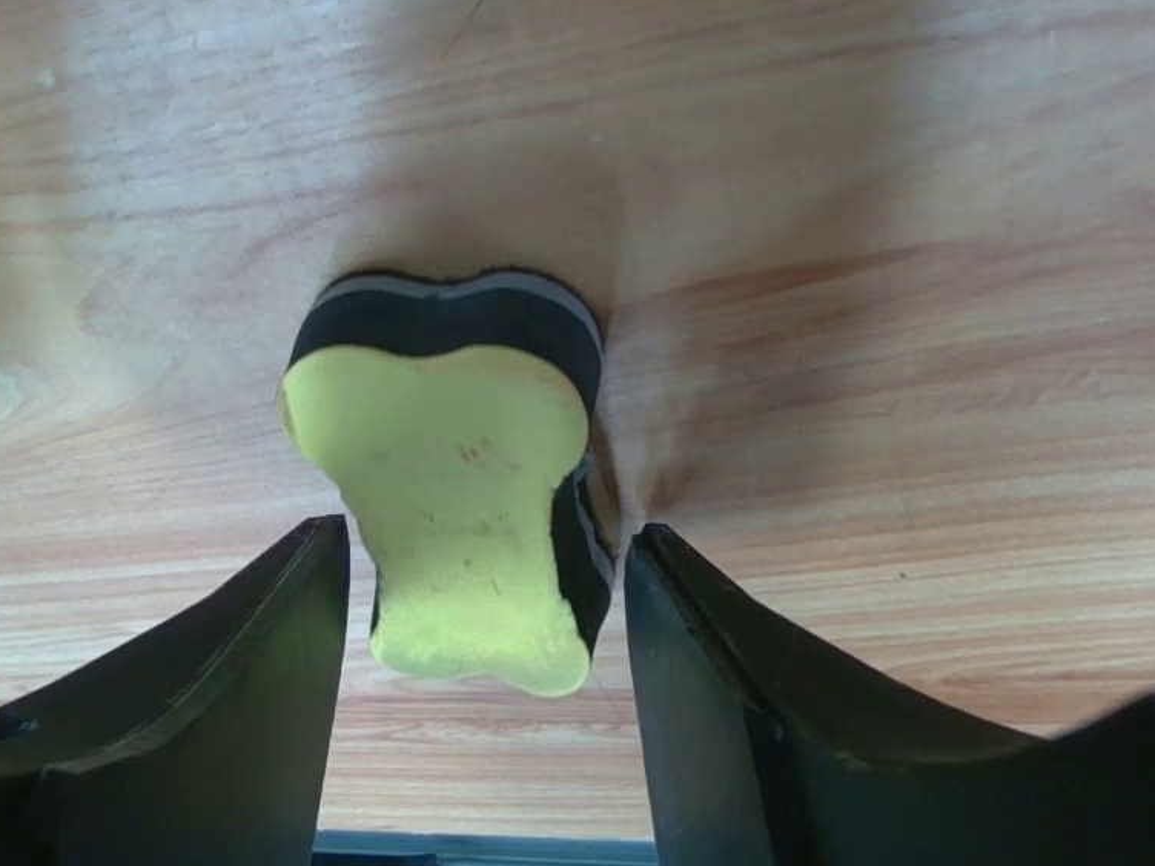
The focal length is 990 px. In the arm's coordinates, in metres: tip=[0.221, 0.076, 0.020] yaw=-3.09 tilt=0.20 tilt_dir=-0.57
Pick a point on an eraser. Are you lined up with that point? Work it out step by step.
Eraser: pixel (450, 458)
Spot straight below the gripper: (480, 534)
Error right in the image ≈ -0.002 m
Error up in the image ≈ 0.029 m
Image right, in the arm's axes = (cos(yaw), sin(yaw)) = (cos(-3.09), sin(-3.09)) = (-0.999, -0.052)
Image up, in the arm's axes = (-sin(yaw), cos(yaw)) = (0.052, -0.999)
Move = error right × image right + error up × image up = -0.002 × (-0.999, -0.052) + 0.029 × (0.052, -0.999) = (0.004, -0.029) m
New position = tip + move = (0.221, 0.076) + (0.004, -0.029) = (0.225, 0.047) m
Distance to move = √(0.004² + (-0.029)²) = 0.029 m
Lined up (within 0.02 m)? 0.029 ≥ 0.02, so no
